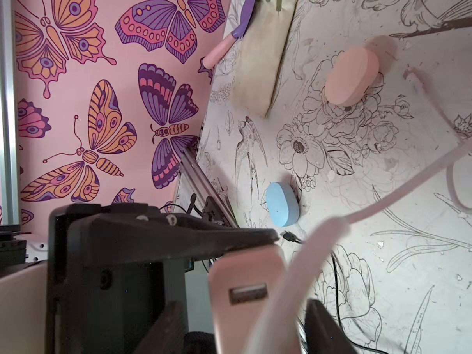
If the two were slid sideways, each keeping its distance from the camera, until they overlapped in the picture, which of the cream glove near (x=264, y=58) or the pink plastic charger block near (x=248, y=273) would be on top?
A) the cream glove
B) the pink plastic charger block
B
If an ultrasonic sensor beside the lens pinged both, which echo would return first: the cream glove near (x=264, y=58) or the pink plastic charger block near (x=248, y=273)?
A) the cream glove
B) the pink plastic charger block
B
